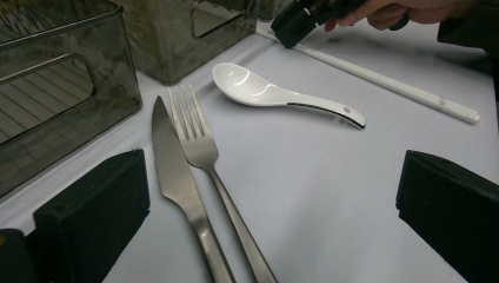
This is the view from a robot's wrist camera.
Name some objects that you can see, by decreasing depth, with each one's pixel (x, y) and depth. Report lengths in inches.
1. white chopsticks: [465, 113], 9.4 in
2. clear gray plastic bin: [67, 74], 8.8 in
3. white spoon: [244, 86], 8.8 in
4. clear gray plastic bin: [168, 39], 8.0 in
5. silver metal fork: [199, 147], 7.3 in
6. silver metal knife: [173, 171], 6.6 in

